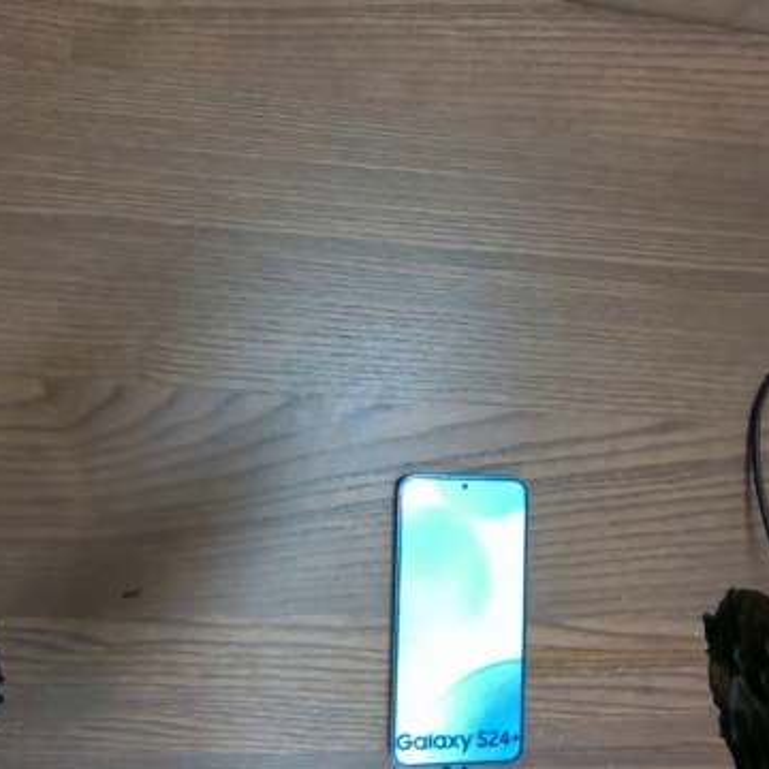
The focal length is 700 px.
- fingertips to the phone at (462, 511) along approach axis (centimeters): 24.4
- side shift to align with the phone (centimeters; count right as positive): 7.1
